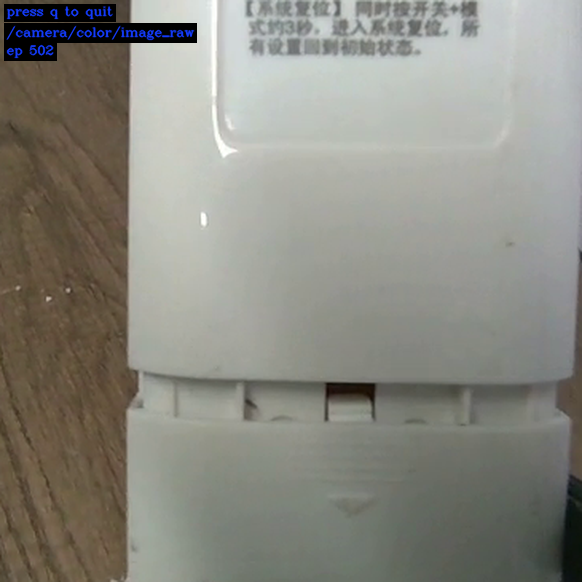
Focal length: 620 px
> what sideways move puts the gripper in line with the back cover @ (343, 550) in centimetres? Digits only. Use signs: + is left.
-0.9
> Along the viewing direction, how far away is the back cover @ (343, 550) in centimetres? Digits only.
7.3
